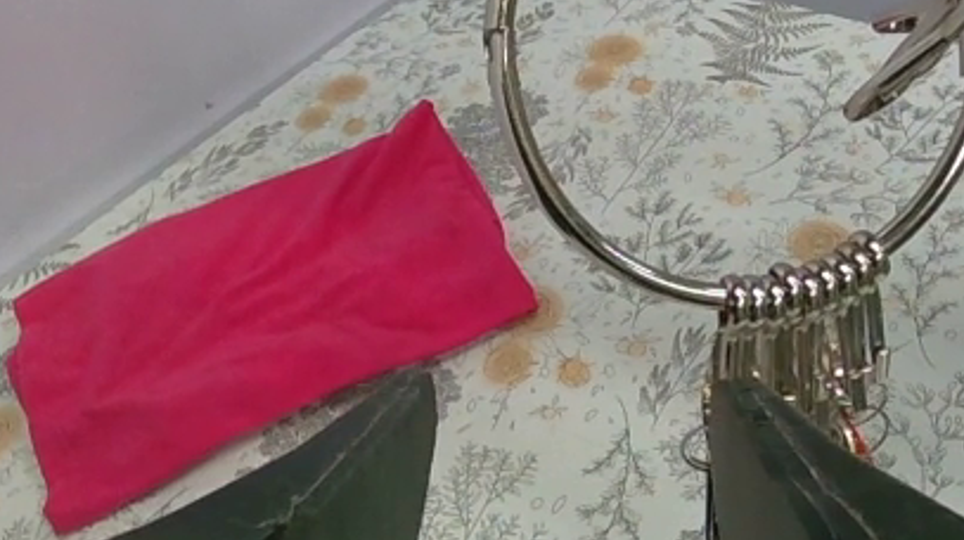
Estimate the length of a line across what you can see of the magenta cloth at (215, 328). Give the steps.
Actual size ≈ 29.3 cm
Endpoints: (29, 418), (487, 199)
Apparent size = √((487 − 29)² + (418 − 199)²) = 508 px
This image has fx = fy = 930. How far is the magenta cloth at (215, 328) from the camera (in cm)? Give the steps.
Depth = focal length × actual size / apparent size = 930 × 29.3 / 508 = 53.6 cm
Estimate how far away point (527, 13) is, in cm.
79.4
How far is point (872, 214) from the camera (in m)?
0.580
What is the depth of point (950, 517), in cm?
8.9
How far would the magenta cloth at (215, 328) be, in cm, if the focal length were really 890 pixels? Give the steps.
Depth = focal length × actual size / apparent size = 890 × 29.3 / 508 = 51.3 cm
